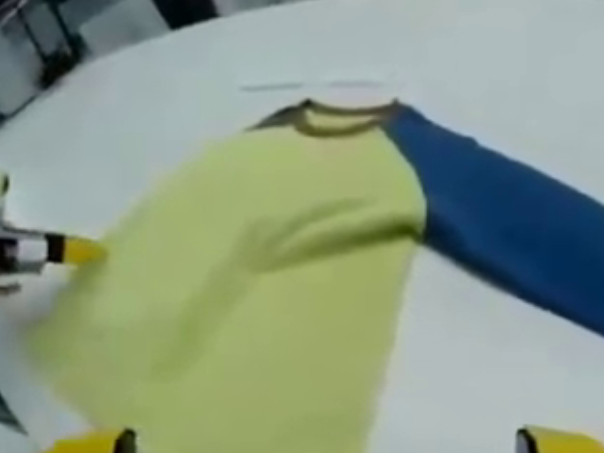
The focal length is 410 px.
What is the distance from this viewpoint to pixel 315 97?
554 millimetres

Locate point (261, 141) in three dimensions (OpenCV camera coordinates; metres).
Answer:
(-0.050, -0.104, 0.492)

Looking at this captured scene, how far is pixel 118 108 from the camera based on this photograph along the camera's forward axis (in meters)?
0.87

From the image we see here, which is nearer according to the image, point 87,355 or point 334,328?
point 334,328

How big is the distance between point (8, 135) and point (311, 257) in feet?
5.38

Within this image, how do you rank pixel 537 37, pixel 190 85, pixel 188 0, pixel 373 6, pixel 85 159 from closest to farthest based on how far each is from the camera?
pixel 537 37 → pixel 85 159 → pixel 190 85 → pixel 373 6 → pixel 188 0

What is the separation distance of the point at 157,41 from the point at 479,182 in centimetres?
144.9

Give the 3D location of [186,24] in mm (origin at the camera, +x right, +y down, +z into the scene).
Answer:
(-840, -1461, 2607)

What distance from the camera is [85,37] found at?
1.83m

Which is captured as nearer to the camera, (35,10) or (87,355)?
(87,355)

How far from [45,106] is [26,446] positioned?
1.57 metres

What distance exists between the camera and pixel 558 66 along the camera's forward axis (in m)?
0.45

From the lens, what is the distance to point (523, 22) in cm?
59.9

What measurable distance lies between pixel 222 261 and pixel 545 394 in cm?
26.8

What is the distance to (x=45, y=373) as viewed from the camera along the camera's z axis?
327mm

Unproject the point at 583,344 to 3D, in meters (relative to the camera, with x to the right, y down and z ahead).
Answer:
(0.175, 0.071, 0.203)

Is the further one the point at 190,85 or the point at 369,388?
the point at 190,85

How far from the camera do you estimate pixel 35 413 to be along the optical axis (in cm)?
29.3

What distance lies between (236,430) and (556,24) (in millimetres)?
780

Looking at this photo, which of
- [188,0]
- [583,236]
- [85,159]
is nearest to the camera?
[583,236]

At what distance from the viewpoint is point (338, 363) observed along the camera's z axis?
252 millimetres

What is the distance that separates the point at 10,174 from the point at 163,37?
83.4cm

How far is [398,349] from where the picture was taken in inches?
9.71
